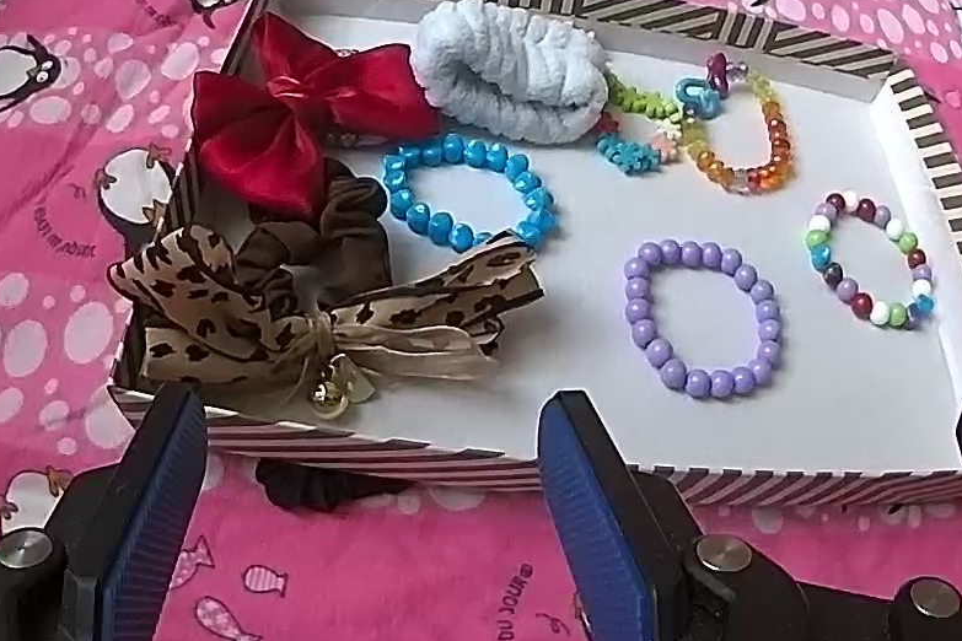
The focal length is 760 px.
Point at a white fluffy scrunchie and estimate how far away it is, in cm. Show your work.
Pixel: (504, 70)
Edge pixels: (411, 48), (607, 97)
Size in the image = sqrt((607 - 411)**2 + (97 - 48)**2) = 202 px
Real size ~ 8.2 cm
Depth = focal length * real size / size in the image = 760 * 8.2 / 202 = 30.9 cm
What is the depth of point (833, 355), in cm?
25.6
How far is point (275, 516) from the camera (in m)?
0.229
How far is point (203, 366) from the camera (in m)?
0.216
